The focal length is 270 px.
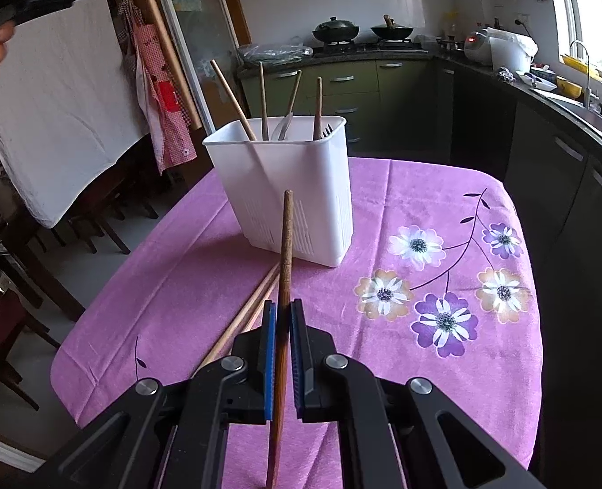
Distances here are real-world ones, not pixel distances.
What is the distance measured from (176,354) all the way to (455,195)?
444mm

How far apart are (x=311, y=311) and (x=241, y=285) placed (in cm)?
9.6

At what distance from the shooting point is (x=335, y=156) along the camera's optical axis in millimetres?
226

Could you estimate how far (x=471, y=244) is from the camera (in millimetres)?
301

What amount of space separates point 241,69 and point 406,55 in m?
1.08

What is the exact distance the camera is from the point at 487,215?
331 mm

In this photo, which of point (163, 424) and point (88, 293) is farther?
point (88, 293)

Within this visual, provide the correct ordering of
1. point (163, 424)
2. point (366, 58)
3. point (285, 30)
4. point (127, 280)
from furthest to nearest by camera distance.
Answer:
point (285, 30)
point (366, 58)
point (127, 280)
point (163, 424)

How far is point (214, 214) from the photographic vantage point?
17.70 inches

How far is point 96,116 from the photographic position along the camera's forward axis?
2.672ft

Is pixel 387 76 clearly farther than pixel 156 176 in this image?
No

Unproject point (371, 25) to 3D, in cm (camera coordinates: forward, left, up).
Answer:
(153.6, -58.2, 166.8)

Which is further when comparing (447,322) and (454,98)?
(454,98)

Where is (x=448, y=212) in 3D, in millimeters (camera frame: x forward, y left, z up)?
(350, -213, 46)

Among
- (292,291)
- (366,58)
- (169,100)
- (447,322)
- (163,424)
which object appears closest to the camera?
(163,424)

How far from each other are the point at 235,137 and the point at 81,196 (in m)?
1.65

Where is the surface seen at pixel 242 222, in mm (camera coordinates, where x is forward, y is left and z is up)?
(338, 73, 28)

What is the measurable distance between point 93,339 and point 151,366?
0.433 ft

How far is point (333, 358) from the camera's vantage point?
0.08 m

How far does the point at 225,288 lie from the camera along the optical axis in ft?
1.07

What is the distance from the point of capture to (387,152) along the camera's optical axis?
1.81 metres

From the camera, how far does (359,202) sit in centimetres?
39.8

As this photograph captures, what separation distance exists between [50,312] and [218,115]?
6.132 feet
